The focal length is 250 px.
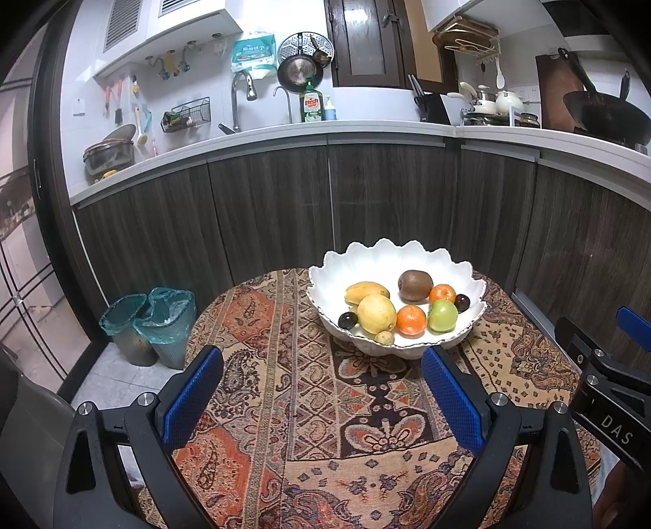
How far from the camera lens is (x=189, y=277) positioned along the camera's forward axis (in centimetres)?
92.4

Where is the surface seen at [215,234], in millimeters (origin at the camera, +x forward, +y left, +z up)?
(839, 390, 153)

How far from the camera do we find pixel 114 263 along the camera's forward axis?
34.54 inches

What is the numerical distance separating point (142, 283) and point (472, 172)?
1377 mm

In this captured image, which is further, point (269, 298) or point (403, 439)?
point (269, 298)

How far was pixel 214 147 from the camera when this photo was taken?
2.190 ft

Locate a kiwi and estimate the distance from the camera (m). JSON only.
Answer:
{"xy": [415, 284], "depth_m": 0.388}

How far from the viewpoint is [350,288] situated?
0.422 m

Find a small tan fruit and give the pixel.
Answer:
[383, 337]

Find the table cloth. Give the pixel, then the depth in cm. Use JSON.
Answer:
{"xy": [285, 387], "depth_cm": 29.2}

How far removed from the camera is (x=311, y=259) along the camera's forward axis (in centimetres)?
89.6

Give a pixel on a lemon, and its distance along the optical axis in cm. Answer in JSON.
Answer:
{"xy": [376, 313], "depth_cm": 32.8}

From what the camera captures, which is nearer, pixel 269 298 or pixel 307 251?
pixel 269 298

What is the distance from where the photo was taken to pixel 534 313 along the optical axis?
1.409 ft

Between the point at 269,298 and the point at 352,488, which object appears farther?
the point at 269,298

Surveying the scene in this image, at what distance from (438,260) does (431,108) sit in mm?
1027

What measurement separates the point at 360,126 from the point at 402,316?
0.597 m

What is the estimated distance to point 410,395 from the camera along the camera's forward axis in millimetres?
266

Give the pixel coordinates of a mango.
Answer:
(366,291)

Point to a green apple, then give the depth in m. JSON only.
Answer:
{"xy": [442, 315], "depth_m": 0.325}

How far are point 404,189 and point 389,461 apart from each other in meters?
0.775

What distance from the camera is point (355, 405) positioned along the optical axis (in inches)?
10.44

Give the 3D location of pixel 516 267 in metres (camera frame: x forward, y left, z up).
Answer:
(0.491, -0.481, 0.024)
